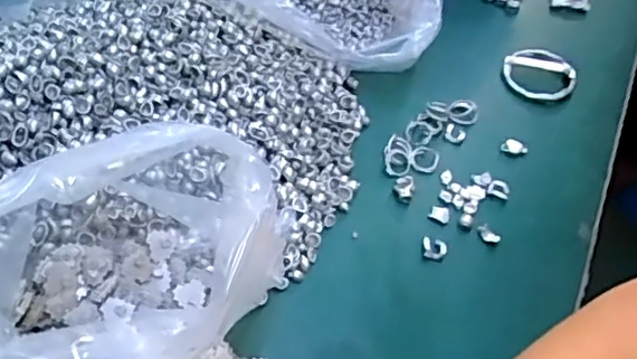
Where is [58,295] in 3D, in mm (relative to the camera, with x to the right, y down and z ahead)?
(-153, 69, 364)

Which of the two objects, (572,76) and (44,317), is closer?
(44,317)

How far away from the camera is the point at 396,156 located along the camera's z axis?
501 millimetres

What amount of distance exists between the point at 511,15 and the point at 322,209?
30.4 cm

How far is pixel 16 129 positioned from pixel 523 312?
357mm

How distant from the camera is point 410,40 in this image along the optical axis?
1.757 ft

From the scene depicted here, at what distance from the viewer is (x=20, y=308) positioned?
35.4cm

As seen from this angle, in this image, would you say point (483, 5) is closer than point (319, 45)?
No

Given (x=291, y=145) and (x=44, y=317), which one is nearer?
(x=44, y=317)

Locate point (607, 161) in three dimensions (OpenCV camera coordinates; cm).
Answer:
(22.0, -1.6, 53.0)

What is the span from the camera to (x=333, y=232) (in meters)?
0.460

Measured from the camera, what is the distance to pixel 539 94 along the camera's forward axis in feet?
1.843

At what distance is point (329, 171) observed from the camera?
485mm

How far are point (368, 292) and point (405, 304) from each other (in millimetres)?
25

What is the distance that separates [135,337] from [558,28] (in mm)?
474

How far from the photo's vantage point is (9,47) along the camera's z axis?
0.450 m

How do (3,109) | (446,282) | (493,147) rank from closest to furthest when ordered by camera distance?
(3,109)
(446,282)
(493,147)

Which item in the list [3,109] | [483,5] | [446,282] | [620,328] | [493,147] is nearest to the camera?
[620,328]

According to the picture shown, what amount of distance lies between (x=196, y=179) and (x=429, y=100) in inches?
8.60

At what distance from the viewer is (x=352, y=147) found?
506 millimetres

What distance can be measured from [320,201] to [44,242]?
0.192 metres

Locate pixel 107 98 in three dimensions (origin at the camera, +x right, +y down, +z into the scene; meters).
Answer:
(-0.152, -0.058, 0.440)

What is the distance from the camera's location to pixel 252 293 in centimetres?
33.9
